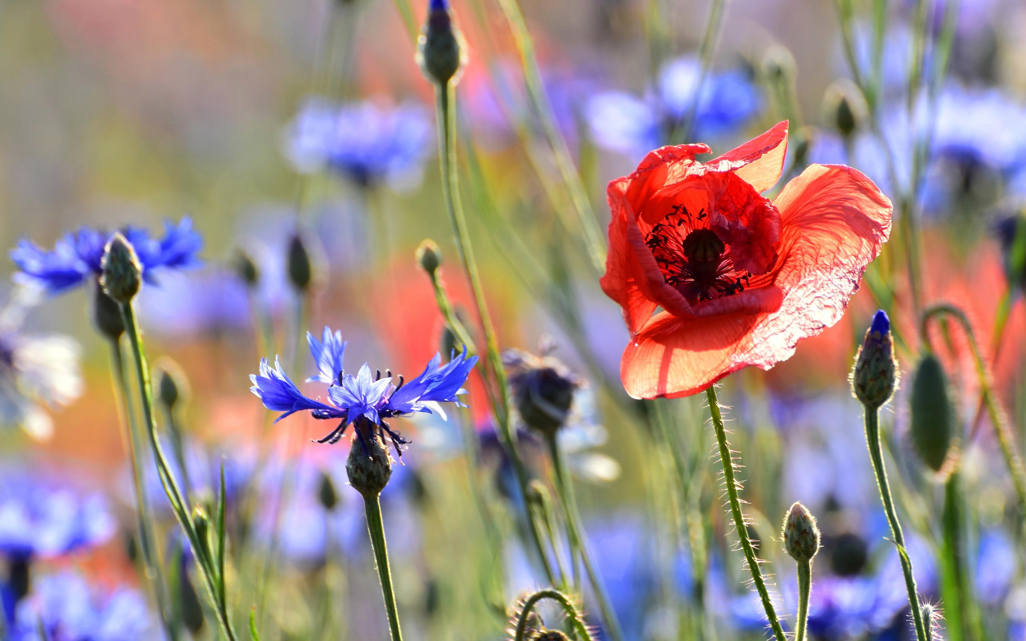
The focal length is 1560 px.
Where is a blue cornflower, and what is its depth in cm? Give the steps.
Position in the image: (362, 389)
Edges: (252, 391), (465, 391)
Size in pixels = 465 − 252 = 213 px
Physical size ≈ 3.8 cm
Depth = focal length × physical size / size in pixels = 1560 × 3.8 / 213 = 27.8 cm
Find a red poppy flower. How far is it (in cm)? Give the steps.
Position in the image: (732, 259)
Edges: (626, 318), (872, 183)
Size in pixels = √((872 − 626)² + (318 − 183)²) = 281 px
Physical size ≈ 5.1 cm
Depth = focal length × physical size / size in pixels = 1560 × 5.1 / 281 = 28.3 cm
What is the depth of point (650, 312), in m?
0.288
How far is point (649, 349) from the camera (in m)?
0.282
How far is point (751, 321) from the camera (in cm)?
27.5
